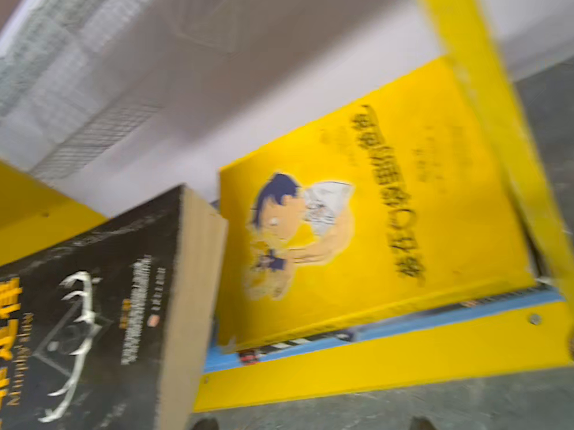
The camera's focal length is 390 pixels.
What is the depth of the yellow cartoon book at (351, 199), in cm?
26.3
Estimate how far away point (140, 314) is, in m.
0.213
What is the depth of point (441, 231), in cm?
21.1
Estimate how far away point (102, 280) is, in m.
0.238
